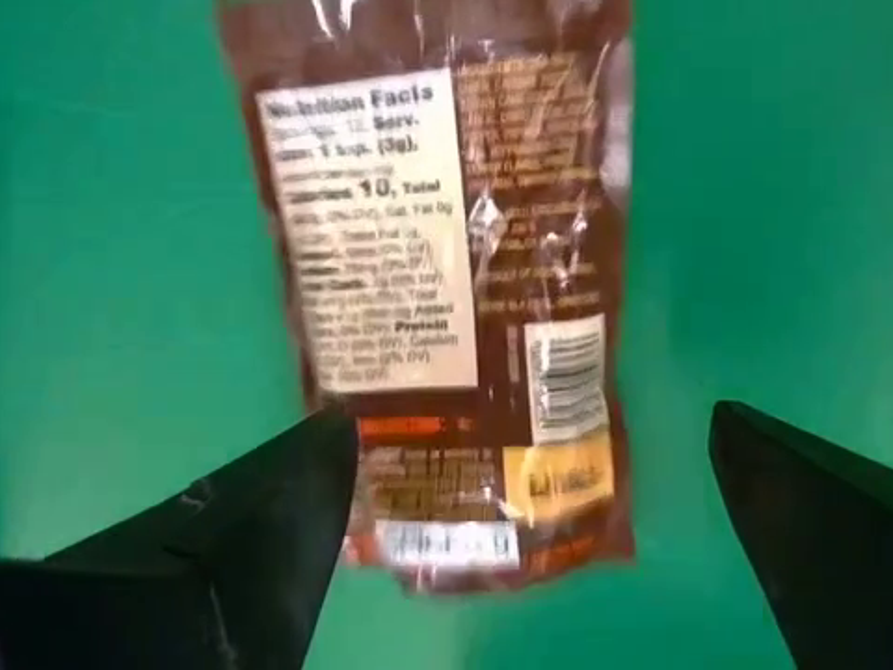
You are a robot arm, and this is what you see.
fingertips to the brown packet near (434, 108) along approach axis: 27 millimetres.
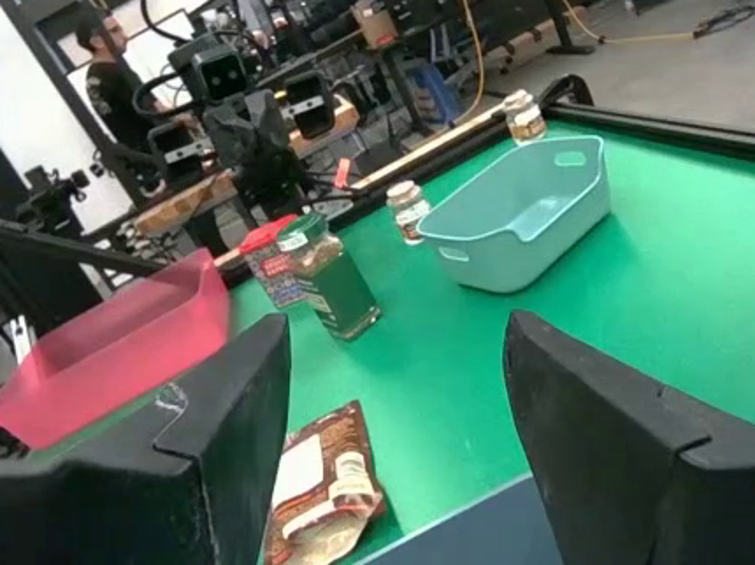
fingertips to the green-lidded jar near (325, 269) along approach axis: 341 millimetres.
